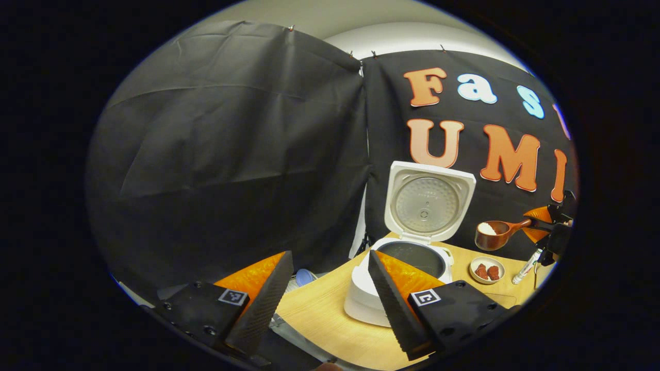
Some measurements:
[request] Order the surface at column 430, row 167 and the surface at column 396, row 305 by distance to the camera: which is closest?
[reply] The surface at column 396, row 305.
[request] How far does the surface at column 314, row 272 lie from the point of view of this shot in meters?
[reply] Roughly 1.235 m.
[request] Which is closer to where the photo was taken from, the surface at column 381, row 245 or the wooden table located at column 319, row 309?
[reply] The wooden table located at column 319, row 309.
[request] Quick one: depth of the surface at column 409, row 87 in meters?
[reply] Roughly 0.754 m.
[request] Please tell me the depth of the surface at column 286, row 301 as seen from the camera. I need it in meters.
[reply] Roughly 0.347 m.
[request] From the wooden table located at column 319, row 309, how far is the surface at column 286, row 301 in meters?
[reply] Roughly 0.097 m.
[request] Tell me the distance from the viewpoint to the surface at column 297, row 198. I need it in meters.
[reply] Roughly 0.771 m.
